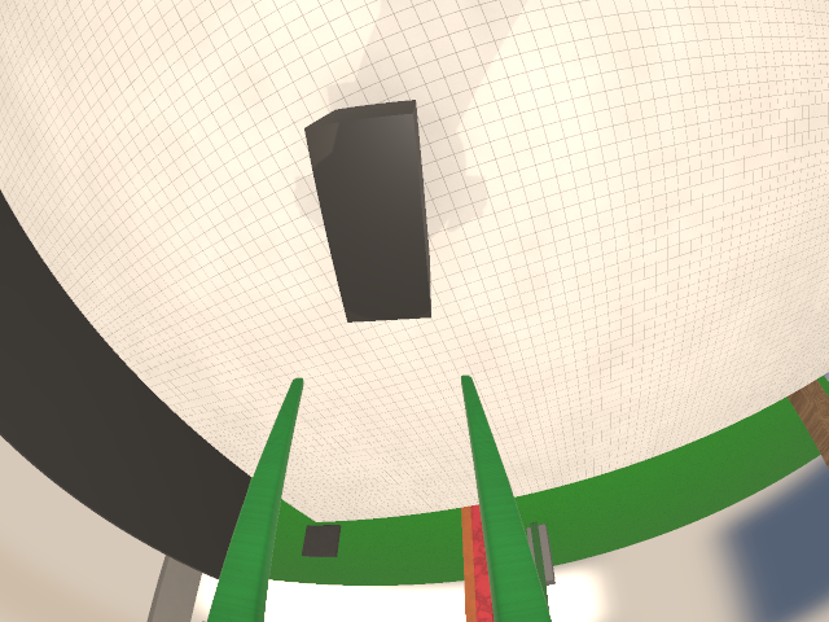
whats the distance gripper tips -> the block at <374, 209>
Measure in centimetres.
6.9 centimetres.
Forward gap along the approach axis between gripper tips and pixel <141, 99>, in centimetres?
11.0 centimetres.
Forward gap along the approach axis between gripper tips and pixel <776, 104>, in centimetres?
8.8 centimetres.
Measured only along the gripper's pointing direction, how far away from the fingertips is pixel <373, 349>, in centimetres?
10.5 centimetres.
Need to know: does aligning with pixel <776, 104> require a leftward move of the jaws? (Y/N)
N.
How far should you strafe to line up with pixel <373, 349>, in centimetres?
1.4 centimetres left.
